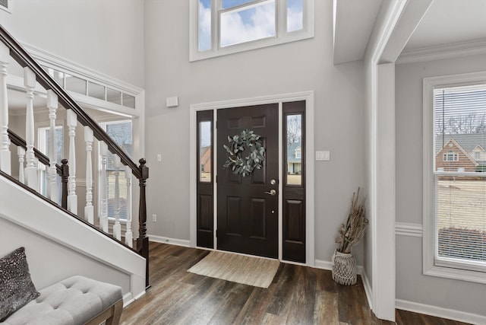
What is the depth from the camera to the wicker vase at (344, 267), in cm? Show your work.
Opposite edges: (344, 252), (344, 285)
Real size across the line of sight ≈ 33.3 cm
Size in pixels = 285 − 252 = 33 px
Focal length ≈ 240 px
Depth = focal length × real size / size in pixels = 240 × 33.3 / 33 = 242.2 cm
